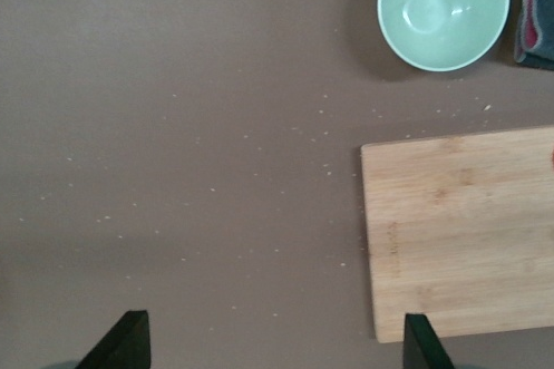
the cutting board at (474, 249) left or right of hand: Right
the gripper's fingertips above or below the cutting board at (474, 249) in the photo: Below
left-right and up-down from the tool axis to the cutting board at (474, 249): Right 19.9 cm and down 6.9 cm
